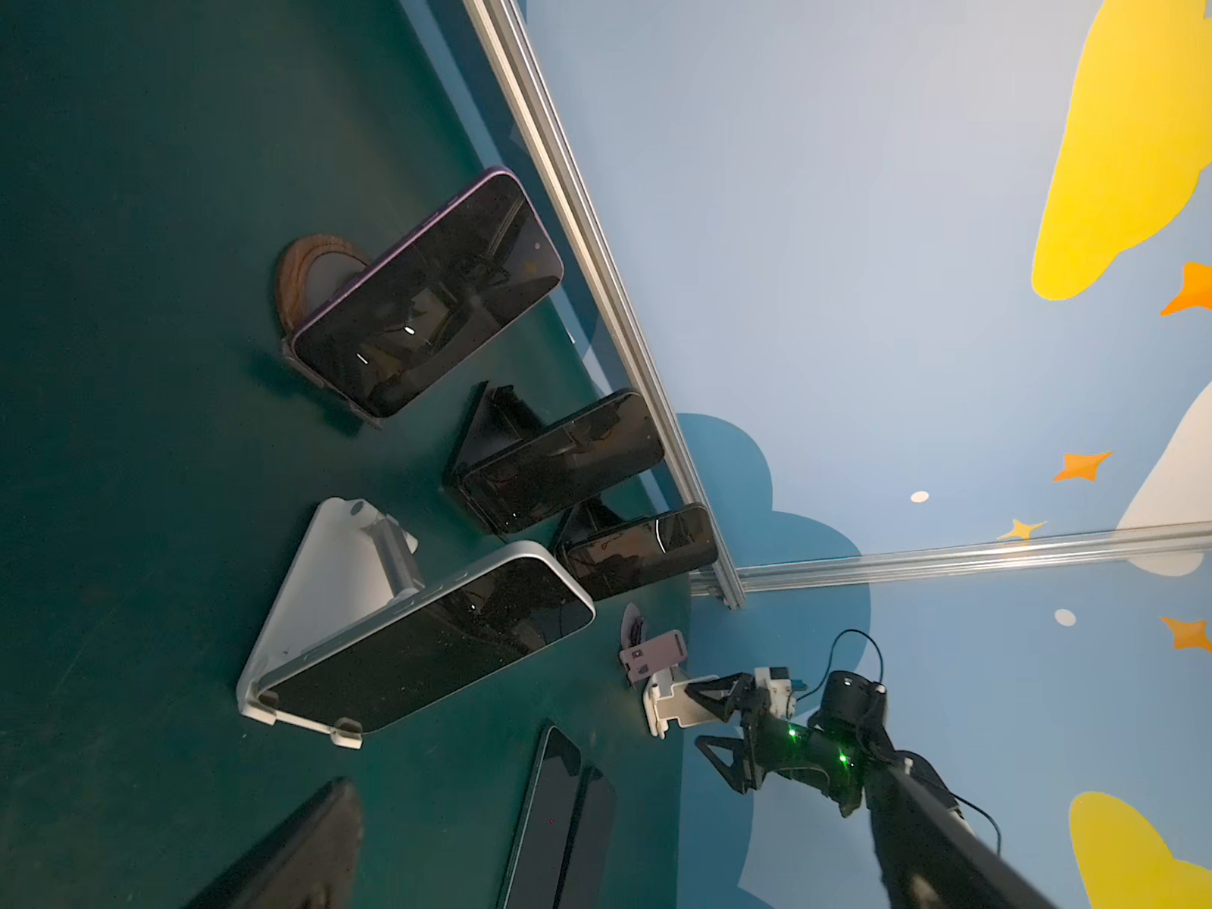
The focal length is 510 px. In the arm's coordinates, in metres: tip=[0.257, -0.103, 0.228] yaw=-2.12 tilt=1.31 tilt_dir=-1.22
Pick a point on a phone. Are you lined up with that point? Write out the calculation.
Phone: pixel (473, 267)
Where the gripper would land if it went straight down: (41, 745)
Error right in the picture ~ 0.059 m
Error up in the picture ~ 0.208 m
Picture right, in the arm's axes = (cos(yaw), sin(yaw)) = (cos(-2.12), sin(-2.12)) = (-0.522, -0.853)
Picture up, in the arm's axes = (-sin(yaw), cos(yaw)) = (0.853, -0.522)
Move = error right * picture right + error up * picture up = 0.059 * (-0.522, -0.853) + 0.208 * (0.853, -0.522) = (0.147, -0.159) m
Goal = tip + move = (0.257, -0.103) + (0.147, -0.159) = (0.404, -0.262) m
Distance to move = sqrt(0.147**2 + (-0.159)**2) = 0.217 m
Lined up (within 0.02 m)? 0.217 >= 0.02, so no
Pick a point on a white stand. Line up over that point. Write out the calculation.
White stand: pixel (351, 570)
Where the gripper would land if it went straight down: (41, 745)
Error right in the picture ~ 0.098 m
Error up in the picture ~ 0.077 m
Picture right, in the arm's axes = (cos(yaw), sin(yaw)) = (cos(-2.12), sin(-2.12)) = (-0.522, -0.853)
Picture up, in the arm's axes = (-sin(yaw), cos(yaw)) = (0.853, -0.522)
Move = error right * picture right + error up * picture up = 0.098 * (-0.522, -0.853) + 0.077 * (0.853, -0.522) = (0.015, -0.124) m
Goal = tip + move = (0.257, -0.103) + (0.015, -0.124) = (0.272, -0.227) m
Distance to move = sqrt(0.015**2 + (-0.124)**2) = 0.125 m
Already lined up (within 0.02 m)? 0.125 >= 0.02, so no
